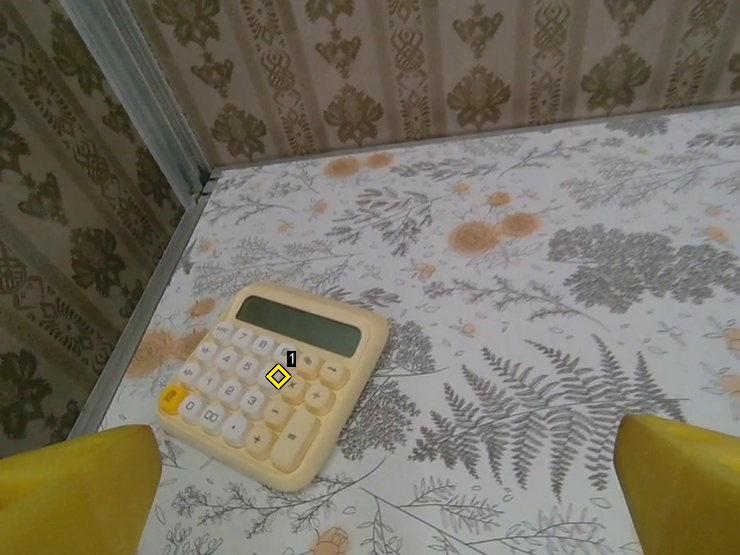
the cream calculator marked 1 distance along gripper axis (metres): 0.16
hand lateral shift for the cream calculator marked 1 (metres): left 0.06
